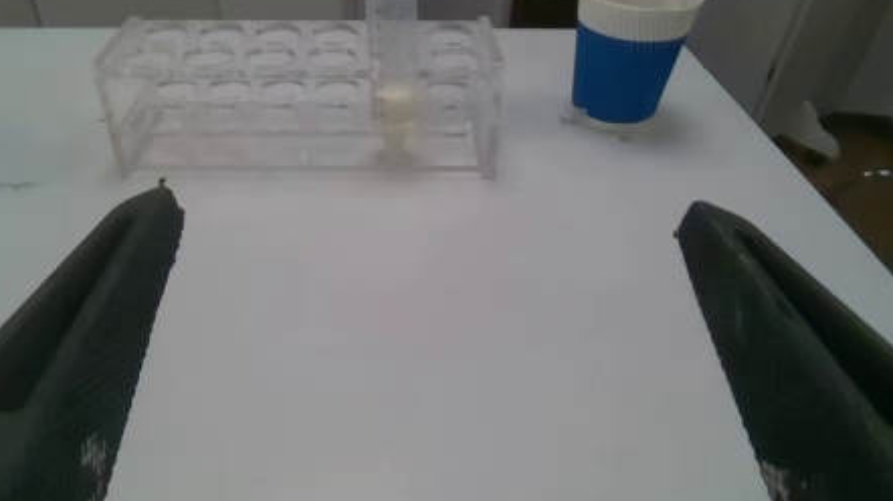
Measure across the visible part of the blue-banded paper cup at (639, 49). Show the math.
True span ≈ 6.3 cm
Edge pixels: (577, 46), (678, 52)
Span in pixels = √((678 - 577)² + (52 - 46)²) = 101 px
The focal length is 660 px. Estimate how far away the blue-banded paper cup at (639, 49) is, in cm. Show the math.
Depth = focal length · true span / span in pixels = 660 · 6.3 / 101 = 41.2 cm
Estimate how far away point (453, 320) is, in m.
0.320
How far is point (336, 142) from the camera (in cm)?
42.4
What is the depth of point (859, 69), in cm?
173.5
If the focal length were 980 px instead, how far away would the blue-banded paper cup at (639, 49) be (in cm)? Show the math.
Depth = focal length · true span / span in pixels = 980 · 6.3 / 101 = 61.1 cm
